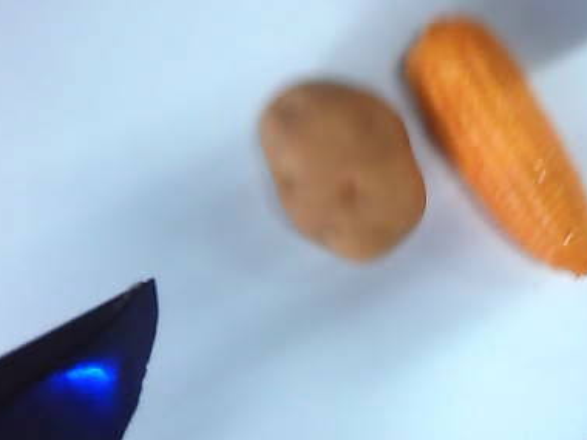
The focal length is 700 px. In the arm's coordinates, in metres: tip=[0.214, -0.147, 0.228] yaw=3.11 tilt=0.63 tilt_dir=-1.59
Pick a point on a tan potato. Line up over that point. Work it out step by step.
Tan potato: pixel (339, 150)
Going straight down, the gripper lands at: (400, 333)
Gap right in the image ≈ -0.024 m
Gap up in the image ≈ 0.071 m
Image right, in the arm's axes = (cos(yaw), sin(yaw)) = (cos(3.11), sin(3.11)) = (-1.000, 0.032)
Image up, in the arm's axes = (-sin(yaw), cos(yaw)) = (-0.032, -1.000)
Move = gap right × image right + gap up × image up = -0.024 × (-1.000, 0.032) + 0.071 × (-0.032, -1.000) = (0.022, -0.072) m
New position = tip + move = (0.214, -0.147) + (0.022, -0.072) = (0.236, -0.219) m
Length of the move = √(0.022² + (-0.072)²) = 0.075 m
Lined up already (within 0.02 m)? 0.075 ≥ 0.02, so no
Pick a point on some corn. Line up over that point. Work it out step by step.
Corn: pixel (485, 119)
Going straight down, the gripper lands at: (400, 333)
Gap right in the image ≈ 0.037 m
Gap up in the image ≈ 0.088 m
Image right, in the arm's axes = (cos(yaw), sin(yaw)) = (cos(3.11), sin(3.11)) = (-1.000, 0.032)
Image up, in the arm's axes = (-sin(yaw), cos(yaw)) = (-0.032, -1.000)
Move = gap right × image right + gap up × image up = 0.037 × (-1.000, 0.032) + 0.088 × (-0.032, -1.000) = (-0.040, -0.087) m
New position = tip + move = (0.214, -0.147) + (-0.040, -0.087) = (0.174, -0.234) m
Length of the move = √((-0.040)² + (-0.087)²) = 0.096 m
Lined up already (within 0.02 m)? 0.096 ≥ 0.02, so no
